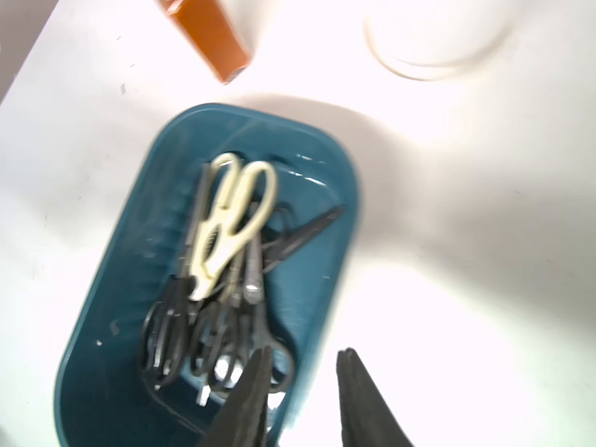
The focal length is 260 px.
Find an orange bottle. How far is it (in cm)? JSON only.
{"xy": [190, 4], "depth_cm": 19.1}
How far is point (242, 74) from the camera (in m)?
0.264
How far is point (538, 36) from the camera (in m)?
0.211
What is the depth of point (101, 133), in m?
0.289
